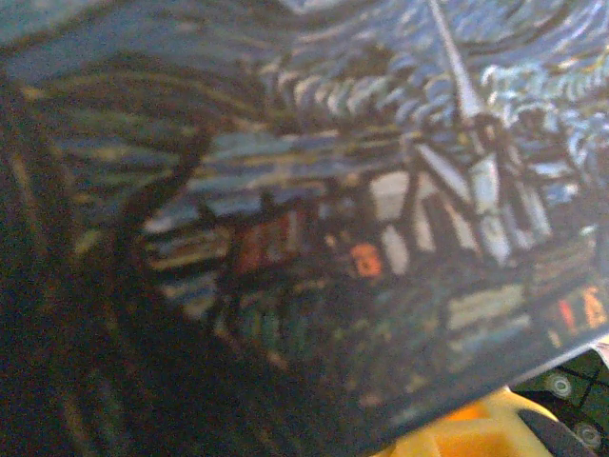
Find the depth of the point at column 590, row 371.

14.9 cm

